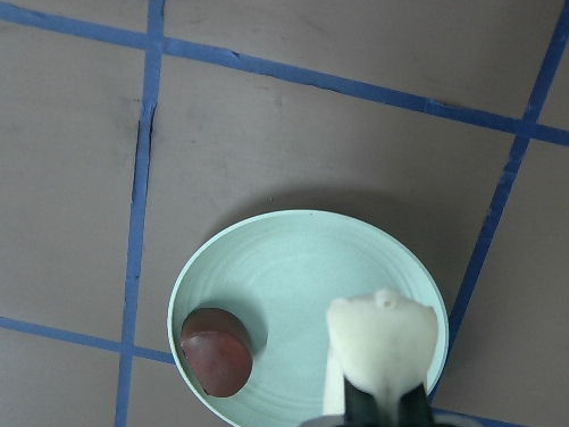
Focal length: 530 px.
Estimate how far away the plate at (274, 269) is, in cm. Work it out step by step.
Physical span ≈ 19.5 cm
Edge pixels: (177, 368), (426, 269)
Span in the image = sqrt((426 - 177)^2 + (368 - 269)^2) = 268 px
Depth = focal length * physical span / span in the image = 530 * 19.5 / 268 = 38.6 cm
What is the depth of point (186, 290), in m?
0.371
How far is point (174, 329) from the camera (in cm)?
37.4
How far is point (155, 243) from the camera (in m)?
0.378
